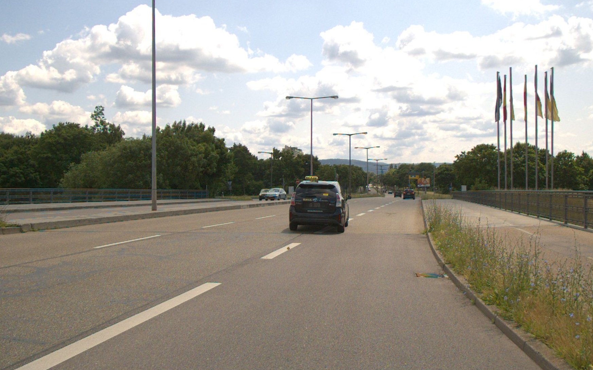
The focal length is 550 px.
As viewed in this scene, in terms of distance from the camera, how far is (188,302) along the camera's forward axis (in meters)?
7.07

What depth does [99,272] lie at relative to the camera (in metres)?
9.01

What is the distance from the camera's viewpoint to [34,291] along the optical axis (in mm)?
7334

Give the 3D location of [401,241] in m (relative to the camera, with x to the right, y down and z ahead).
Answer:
(2.79, 1.45, 14.60)

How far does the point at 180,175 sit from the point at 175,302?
5834 centimetres

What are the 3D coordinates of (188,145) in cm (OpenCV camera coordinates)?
(-1263, -436, 6409)

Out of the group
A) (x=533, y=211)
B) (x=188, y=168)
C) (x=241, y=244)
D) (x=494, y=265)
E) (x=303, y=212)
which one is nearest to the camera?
(x=494, y=265)

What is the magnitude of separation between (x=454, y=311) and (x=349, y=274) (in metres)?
3.00

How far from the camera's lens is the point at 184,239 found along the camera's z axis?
46.1ft

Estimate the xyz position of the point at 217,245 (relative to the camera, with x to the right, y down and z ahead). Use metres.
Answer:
(-1.88, 1.36, 13.08)

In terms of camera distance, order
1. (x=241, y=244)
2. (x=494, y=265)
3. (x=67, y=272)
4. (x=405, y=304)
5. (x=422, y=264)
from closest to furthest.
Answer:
1. (x=405, y=304)
2. (x=494, y=265)
3. (x=67, y=272)
4. (x=422, y=264)
5. (x=241, y=244)

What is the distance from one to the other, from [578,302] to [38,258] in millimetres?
9156

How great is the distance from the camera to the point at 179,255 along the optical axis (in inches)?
439

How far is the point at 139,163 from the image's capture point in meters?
60.1

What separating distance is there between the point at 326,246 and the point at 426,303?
6.45m

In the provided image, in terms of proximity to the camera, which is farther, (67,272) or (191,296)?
(67,272)

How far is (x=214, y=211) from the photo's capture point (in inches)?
1083

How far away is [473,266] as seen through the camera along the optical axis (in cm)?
774

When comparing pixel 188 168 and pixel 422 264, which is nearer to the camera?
pixel 422 264

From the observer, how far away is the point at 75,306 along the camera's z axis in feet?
21.8

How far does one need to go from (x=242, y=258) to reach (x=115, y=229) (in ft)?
21.7

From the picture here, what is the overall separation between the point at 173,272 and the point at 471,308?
485 centimetres

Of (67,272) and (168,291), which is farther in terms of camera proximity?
(67,272)
